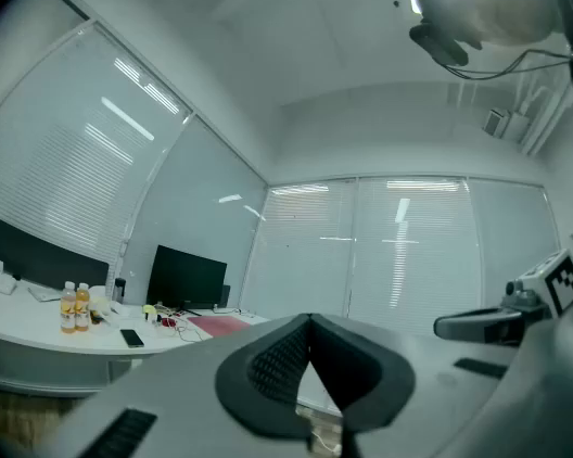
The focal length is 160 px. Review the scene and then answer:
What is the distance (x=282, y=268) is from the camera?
5.621 ft

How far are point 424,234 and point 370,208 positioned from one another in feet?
1.893

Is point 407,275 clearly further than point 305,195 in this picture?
No

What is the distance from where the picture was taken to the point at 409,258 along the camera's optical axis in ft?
3.856

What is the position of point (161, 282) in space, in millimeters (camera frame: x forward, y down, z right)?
(960, 356, -864)

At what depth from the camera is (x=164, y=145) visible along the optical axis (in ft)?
3.546

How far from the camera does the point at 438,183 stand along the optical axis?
4.047 ft

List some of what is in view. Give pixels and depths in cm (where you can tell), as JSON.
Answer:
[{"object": "dark monitor", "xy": [187, 278], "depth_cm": 112.8}, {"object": "dark phone", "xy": [131, 338]}]

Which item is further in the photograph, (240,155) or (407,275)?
(240,155)

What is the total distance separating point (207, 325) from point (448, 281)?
193.3cm

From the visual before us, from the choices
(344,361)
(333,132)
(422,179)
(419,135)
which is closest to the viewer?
(344,361)

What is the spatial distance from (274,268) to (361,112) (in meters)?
2.533

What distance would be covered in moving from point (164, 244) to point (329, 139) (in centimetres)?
228.0

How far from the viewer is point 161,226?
111.5cm

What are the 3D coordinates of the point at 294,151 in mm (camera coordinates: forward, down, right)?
(2331, -1167, 107)

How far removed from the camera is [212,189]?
151.7 cm

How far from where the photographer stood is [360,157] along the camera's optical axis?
5.797ft

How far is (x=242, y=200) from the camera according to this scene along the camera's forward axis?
1.869m
